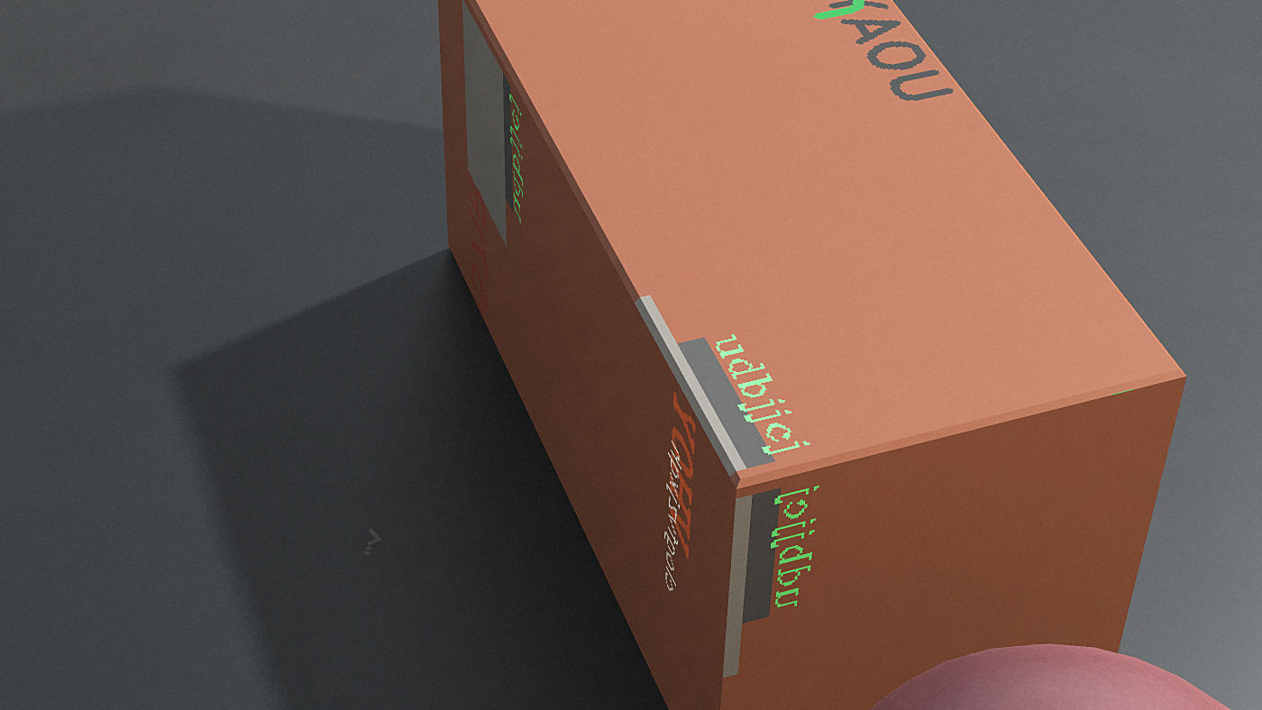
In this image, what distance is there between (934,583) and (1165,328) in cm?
11.4

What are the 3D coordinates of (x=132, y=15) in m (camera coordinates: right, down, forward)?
(-0.102, -0.069, 0.474)

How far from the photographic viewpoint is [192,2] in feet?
1.569

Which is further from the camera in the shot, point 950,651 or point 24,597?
point 24,597

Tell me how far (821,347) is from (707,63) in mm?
65

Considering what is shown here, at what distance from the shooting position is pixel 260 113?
1.479 feet

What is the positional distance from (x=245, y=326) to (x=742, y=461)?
14.2 cm

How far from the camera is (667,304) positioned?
312 millimetres

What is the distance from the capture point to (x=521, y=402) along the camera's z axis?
1.288ft

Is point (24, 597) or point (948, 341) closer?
point (948, 341)

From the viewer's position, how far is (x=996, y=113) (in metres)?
0.456

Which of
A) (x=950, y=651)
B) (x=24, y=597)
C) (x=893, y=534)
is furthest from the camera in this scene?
(x=24, y=597)

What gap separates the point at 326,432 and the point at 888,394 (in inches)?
4.75

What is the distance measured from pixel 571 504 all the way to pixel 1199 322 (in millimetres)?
120

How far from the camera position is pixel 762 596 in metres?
0.304

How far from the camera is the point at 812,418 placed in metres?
0.296

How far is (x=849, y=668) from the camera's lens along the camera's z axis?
32.1 cm

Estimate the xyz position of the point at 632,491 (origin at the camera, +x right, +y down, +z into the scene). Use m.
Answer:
(0.000, 0.020, 0.336)

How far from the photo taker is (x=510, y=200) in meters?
0.368

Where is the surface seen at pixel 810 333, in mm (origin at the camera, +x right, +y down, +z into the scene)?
(24, -3, 308)

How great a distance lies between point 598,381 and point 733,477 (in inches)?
2.18

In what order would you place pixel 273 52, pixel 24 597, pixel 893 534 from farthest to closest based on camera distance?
pixel 273 52 > pixel 24 597 > pixel 893 534
